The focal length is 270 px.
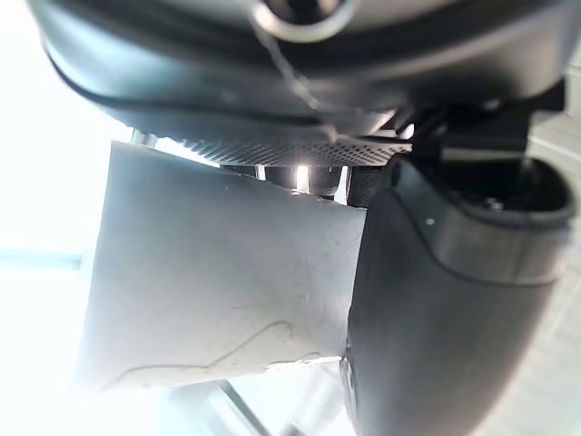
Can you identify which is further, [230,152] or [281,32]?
[230,152]

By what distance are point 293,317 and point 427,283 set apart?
0.150 ft

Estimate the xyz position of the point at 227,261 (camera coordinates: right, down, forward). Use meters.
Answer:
(-0.021, 0.008, 0.076)

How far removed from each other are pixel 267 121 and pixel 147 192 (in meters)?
0.04

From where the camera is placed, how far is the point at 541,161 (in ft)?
0.18

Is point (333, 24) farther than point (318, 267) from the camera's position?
No

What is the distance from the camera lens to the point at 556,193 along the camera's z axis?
0.05 metres

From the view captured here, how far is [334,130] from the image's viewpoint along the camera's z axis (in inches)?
2.46

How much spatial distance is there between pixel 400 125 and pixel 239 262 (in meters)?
0.05

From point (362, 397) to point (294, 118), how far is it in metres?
0.07

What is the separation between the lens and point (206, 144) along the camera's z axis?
0.07m

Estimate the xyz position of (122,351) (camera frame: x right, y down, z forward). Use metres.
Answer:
(-0.043, 0.028, 0.065)

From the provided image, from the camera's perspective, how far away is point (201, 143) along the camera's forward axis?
0.232ft

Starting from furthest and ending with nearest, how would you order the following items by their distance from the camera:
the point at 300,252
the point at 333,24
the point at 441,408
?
the point at 300,252 → the point at 441,408 → the point at 333,24

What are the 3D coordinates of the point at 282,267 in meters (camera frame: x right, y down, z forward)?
(-0.006, 0.011, 0.083)

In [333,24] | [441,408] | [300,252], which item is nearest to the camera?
[333,24]

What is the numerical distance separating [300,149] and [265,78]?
2.6 cm

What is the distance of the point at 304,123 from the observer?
0.06 m

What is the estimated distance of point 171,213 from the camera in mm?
70

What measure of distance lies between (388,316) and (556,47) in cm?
5.4

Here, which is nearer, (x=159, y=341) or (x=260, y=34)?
(x=260, y=34)

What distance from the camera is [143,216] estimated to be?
0.07 metres

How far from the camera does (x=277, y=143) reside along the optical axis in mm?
70
